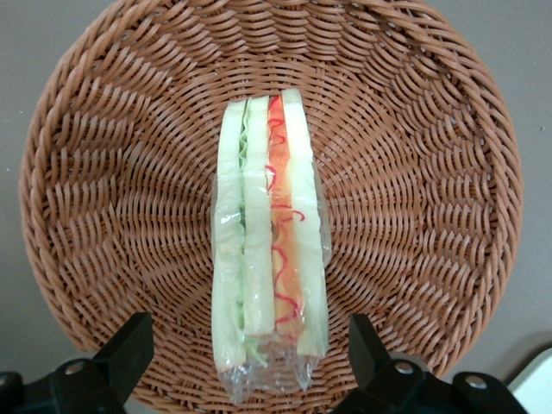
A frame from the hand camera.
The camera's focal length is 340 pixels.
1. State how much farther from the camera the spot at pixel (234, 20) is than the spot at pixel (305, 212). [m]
0.042 m
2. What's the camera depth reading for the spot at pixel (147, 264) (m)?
0.245 m
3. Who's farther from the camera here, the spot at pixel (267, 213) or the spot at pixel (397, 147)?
the spot at pixel (397, 147)
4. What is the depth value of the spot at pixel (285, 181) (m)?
0.155 m
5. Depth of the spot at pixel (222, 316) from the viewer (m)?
0.132 m
